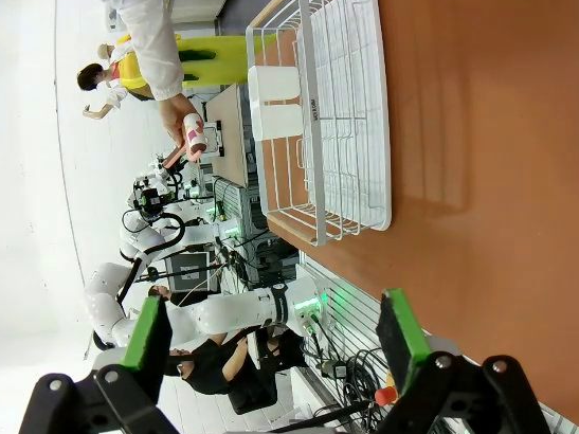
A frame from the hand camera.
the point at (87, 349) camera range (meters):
4.02
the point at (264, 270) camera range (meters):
2.39
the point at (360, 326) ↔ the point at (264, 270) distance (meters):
1.45
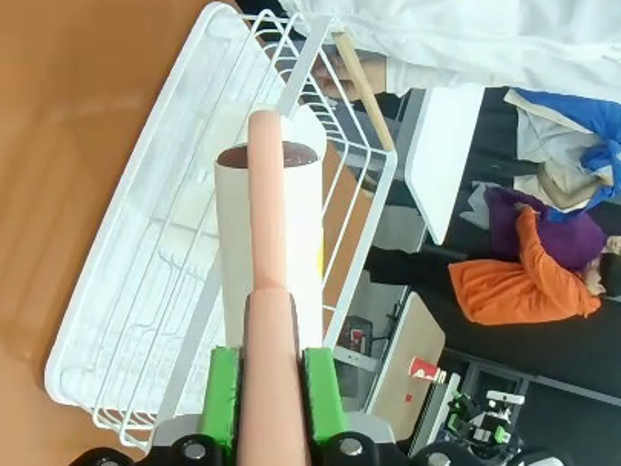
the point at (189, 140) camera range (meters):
0.54
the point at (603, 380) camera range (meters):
4.15
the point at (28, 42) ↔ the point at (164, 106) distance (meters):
0.16
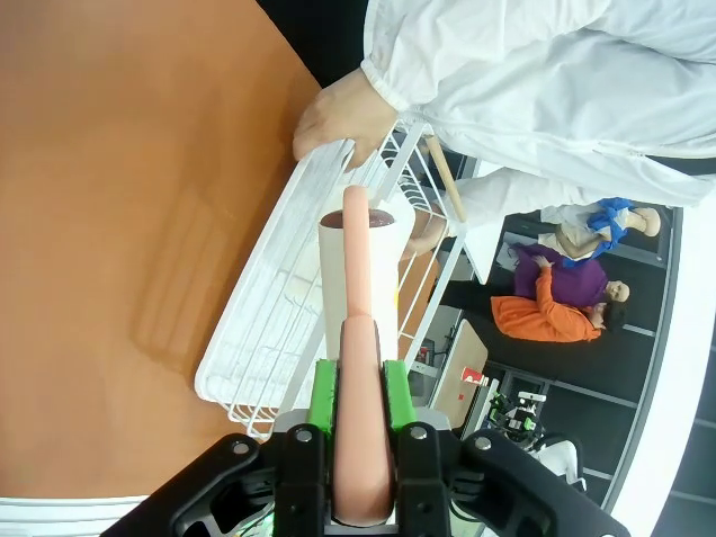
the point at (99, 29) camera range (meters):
0.26
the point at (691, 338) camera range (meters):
3.45
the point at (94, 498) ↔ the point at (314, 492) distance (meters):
0.43
